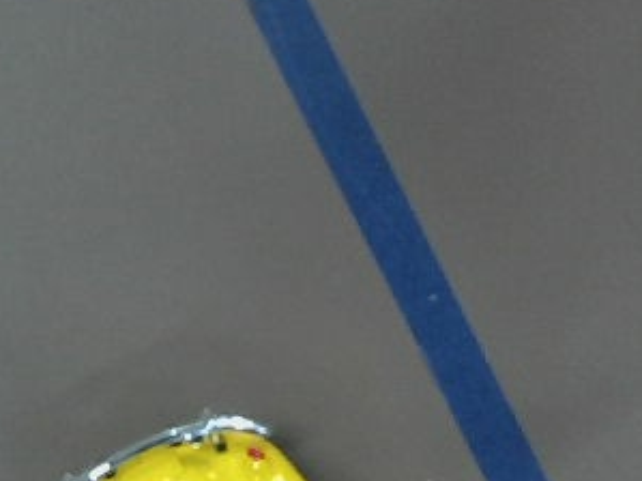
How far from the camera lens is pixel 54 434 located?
0.549 feet

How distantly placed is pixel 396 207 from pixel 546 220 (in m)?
0.03

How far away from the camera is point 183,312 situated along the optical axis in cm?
17.3

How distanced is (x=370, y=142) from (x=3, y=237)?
6.7cm

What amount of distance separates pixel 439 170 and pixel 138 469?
0.08m

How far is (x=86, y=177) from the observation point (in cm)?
17.3

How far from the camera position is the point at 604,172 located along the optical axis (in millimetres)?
189

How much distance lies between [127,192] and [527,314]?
7.5cm

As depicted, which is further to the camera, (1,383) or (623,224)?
(623,224)

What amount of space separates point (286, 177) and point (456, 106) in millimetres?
33

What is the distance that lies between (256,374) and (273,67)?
5.5 cm

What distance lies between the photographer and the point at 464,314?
18.1 centimetres

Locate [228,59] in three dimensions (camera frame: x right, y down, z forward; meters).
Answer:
(-0.016, -0.032, 0.179)

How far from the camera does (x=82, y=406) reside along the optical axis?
0.17m

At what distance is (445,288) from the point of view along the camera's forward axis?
7.14 inches

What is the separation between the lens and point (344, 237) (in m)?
0.18

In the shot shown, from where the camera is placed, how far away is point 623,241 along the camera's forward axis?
0.19 metres

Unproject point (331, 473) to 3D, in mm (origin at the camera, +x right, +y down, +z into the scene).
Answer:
(2, 41, 175)

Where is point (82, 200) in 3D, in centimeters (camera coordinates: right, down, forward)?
(-4.2, -0.7, 17.2)
